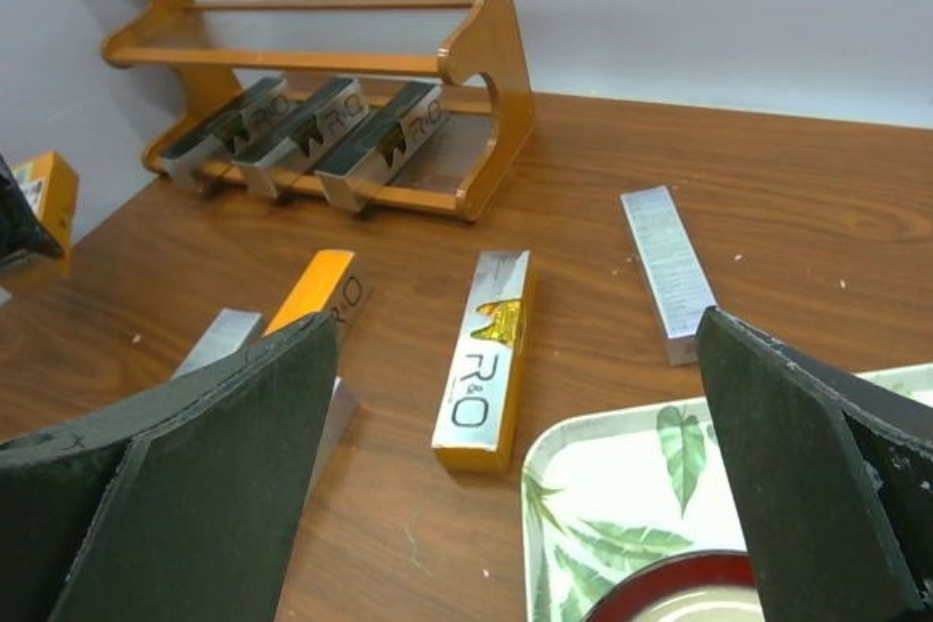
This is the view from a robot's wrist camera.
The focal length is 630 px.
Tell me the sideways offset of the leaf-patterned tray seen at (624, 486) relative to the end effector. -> About 7cm right, I think.
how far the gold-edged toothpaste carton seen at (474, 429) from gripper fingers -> 31cm.
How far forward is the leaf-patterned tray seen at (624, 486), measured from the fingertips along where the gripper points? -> 7cm or so.
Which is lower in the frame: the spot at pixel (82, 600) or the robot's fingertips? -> The spot at pixel (82, 600) is lower in the frame.
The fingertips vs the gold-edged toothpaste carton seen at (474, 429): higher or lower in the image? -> In the image, the fingertips appear higher than the gold-edged toothpaste carton seen at (474, 429).
